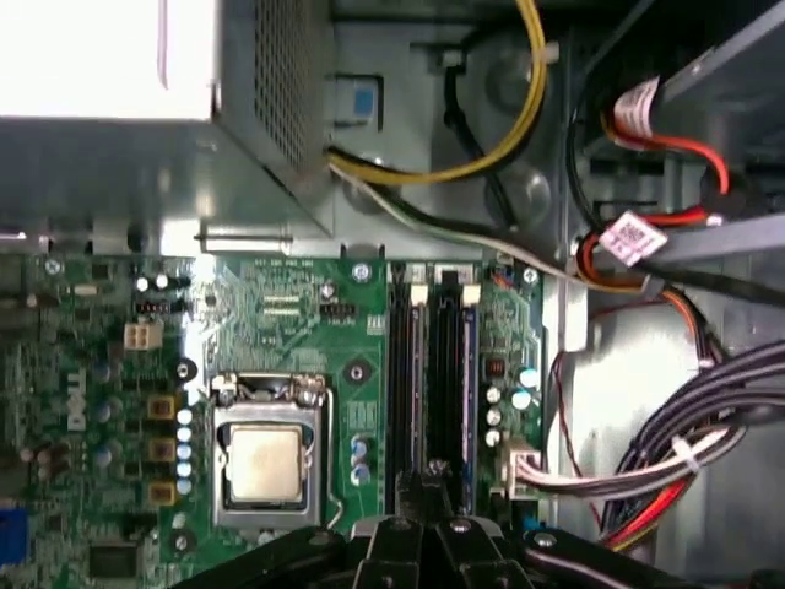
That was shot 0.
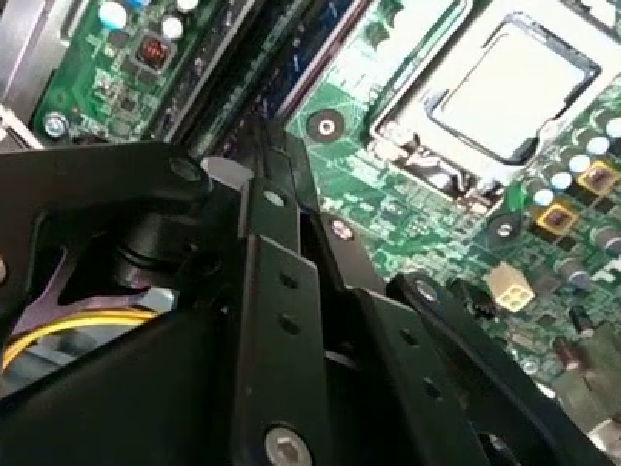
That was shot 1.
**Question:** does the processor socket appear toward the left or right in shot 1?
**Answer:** right

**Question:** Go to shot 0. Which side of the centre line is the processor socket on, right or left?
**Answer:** left

